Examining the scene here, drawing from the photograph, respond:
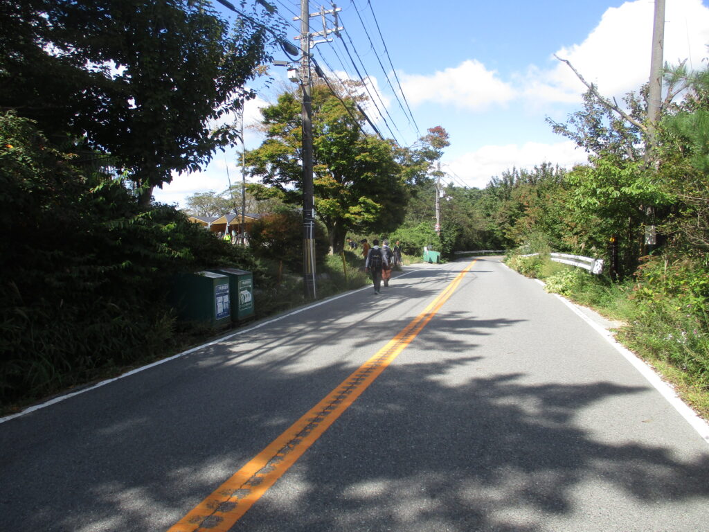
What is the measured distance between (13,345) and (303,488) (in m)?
4.07

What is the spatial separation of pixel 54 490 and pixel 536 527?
9.77ft

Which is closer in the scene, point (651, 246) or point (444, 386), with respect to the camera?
point (444, 386)

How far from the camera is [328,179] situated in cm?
2138

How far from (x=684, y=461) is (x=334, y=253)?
73.4ft

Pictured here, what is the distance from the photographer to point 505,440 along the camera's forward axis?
12.7 feet

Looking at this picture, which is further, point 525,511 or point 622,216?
point 622,216

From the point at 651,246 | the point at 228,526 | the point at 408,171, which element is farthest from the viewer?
the point at 408,171

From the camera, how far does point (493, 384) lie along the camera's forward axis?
534 centimetres

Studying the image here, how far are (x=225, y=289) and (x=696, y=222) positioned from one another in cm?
779

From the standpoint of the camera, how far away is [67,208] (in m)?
6.14

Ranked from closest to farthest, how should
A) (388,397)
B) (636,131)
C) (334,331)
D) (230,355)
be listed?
(388,397) → (230,355) → (334,331) → (636,131)

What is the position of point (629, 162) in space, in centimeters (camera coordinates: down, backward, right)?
(-214, -1035, 570)

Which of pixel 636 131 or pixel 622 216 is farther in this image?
pixel 636 131

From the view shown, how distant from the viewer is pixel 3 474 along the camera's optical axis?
347 cm

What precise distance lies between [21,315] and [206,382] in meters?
2.24

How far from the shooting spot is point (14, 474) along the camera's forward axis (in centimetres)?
347

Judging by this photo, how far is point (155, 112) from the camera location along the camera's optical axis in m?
8.09

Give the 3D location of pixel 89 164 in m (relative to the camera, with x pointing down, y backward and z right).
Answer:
(-1.47, -7.26, -3.85)

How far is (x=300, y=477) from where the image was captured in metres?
3.31

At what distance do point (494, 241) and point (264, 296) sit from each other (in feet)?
193

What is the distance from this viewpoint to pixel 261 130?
32.1 meters

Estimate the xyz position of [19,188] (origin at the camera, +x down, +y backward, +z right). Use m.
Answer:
(-0.83, -5.30, -3.56)
